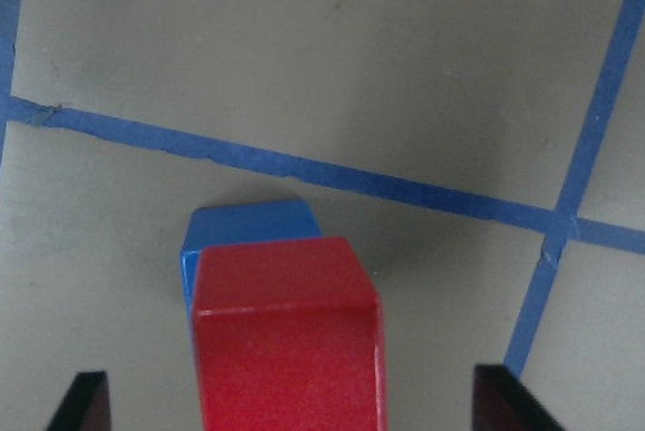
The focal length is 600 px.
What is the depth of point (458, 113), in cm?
23.9
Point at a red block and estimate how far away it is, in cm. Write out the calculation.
Location: (287, 314)
Edges: (196, 362), (383, 346)
Size in pixels = √((383 - 196)² + (362 - 346)²) = 188 px
Physical size ≈ 4.8 cm
Distance from the camera = focal length × physical size / size in pixels = 600 × 4.8 / 188 = 15.3 cm
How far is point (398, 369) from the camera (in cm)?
26.3
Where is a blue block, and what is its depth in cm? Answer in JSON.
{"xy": [282, 220], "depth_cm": 22.2}
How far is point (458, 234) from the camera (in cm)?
25.0
